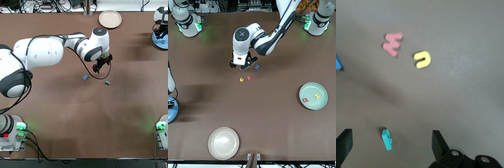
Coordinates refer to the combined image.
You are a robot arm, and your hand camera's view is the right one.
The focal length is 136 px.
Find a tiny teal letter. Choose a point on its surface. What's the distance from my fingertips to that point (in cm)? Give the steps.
Where the fingertips would meet: at (392, 136), depth ≈ 16.4 cm
Tiny teal letter: at (386, 138), depth ≈ 23.9 cm
Forward = object depth - fingertip depth = 23.9 - 16.4 = 7.5 cm
Right of the fingertips ≈ -1.5 cm
Down from the fingertips ≈ 3.2 cm
Straight-line distance = √(forward² + right² + down²) = √(7.5² + (-1.5)² + 3.2²) = 8.3 cm
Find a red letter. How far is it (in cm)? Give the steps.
Pixel: (392, 43)
Edge pixels: (388, 53), (394, 32)
Size in the image = √((394 - 388)² + (53 - 32)²) = 22 px
True size ≈ 3.2 cm
Distance from the camera = focal length × true size / size in the image = 136 × 3.2 / 22 = 19.8 cm
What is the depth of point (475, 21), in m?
0.21
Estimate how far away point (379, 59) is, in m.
0.22
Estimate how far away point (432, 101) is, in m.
0.24
